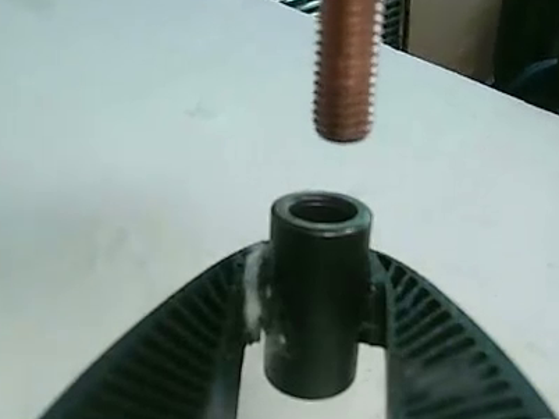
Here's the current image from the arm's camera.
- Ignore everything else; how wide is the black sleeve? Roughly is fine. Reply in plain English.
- The span of the black sleeve from edge to edge is 2 cm.
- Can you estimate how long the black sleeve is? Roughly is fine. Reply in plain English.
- Along its longest axis, the black sleeve measures 4 cm.
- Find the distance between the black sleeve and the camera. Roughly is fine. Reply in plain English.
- The z-distance from the camera to the black sleeve is 12 cm.
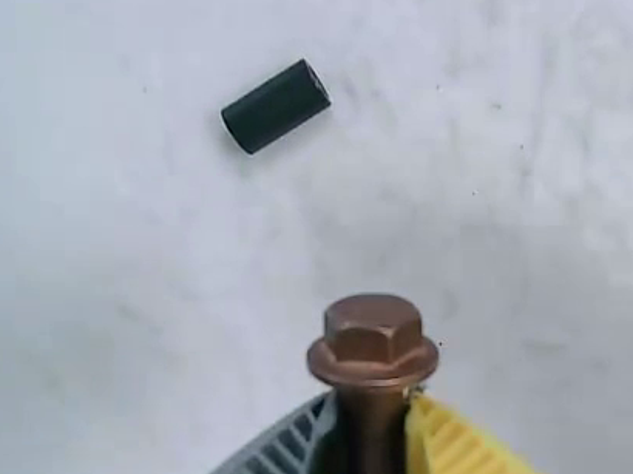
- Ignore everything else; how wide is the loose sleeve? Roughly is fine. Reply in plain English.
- The span of the loose sleeve from edge to edge is 2 cm.
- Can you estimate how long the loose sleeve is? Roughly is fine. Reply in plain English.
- Along its longest axis, the loose sleeve measures 4 cm.
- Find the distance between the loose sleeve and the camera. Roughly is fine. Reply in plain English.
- The z-distance from the camera to the loose sleeve is 25 cm.
